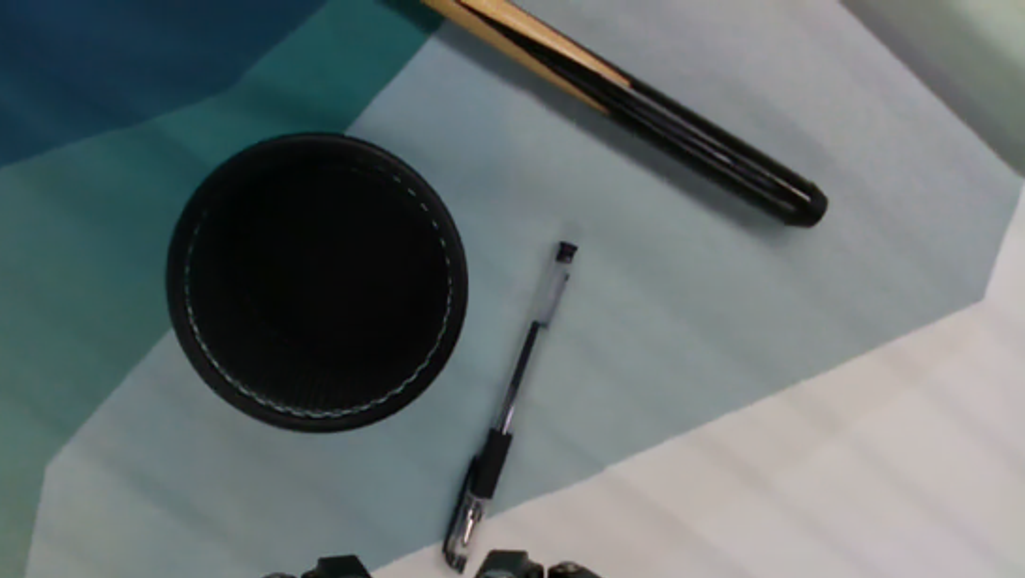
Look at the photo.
At which pixel can you see the holder, and how far away, in cm? It may not be in the frame, in which case answer null. -> (315, 279), 34.8 centimetres
